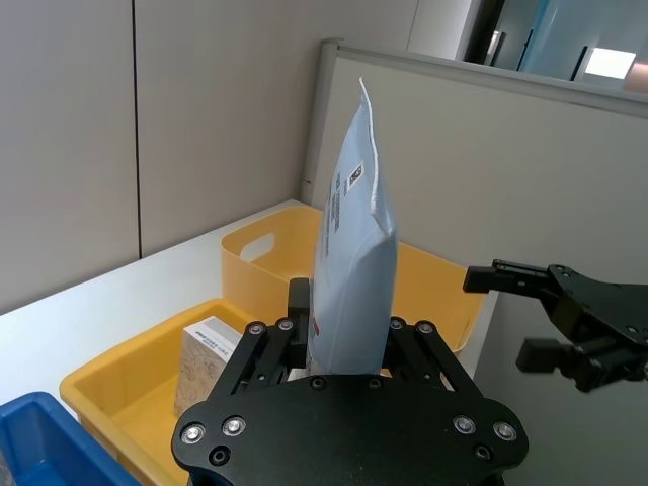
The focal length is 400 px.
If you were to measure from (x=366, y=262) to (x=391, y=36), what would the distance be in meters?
1.14

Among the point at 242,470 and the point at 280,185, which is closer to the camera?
the point at 242,470

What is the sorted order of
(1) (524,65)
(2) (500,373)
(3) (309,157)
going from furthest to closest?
1. (1) (524,65)
2. (3) (309,157)
3. (2) (500,373)

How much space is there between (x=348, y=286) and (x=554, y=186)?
0.68m

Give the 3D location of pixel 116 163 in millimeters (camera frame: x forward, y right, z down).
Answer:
(505, -263, -102)

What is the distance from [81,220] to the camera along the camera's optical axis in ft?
1.62

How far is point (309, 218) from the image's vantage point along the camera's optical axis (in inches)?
24.75

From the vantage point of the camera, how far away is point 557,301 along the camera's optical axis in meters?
0.27

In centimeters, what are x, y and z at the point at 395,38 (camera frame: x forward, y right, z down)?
(110.3, 20.0, -57.0)

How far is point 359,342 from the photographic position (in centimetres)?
12.2

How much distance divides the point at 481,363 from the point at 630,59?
1.98 meters

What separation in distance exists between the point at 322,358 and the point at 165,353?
0.31m

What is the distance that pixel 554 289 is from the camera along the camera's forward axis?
0.27 meters

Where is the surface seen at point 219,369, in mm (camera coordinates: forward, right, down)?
(328, -86, 103)

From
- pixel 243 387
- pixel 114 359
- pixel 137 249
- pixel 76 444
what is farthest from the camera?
pixel 137 249

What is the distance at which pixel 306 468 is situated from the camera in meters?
0.10

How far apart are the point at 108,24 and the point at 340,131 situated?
0.51 meters

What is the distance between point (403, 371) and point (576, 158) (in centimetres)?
64.5

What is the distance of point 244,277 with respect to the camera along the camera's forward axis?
45.5 cm

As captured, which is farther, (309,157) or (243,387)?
(309,157)

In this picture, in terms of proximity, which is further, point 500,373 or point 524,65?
point 524,65

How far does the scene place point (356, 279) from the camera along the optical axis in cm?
10.9

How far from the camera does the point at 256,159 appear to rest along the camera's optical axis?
786mm
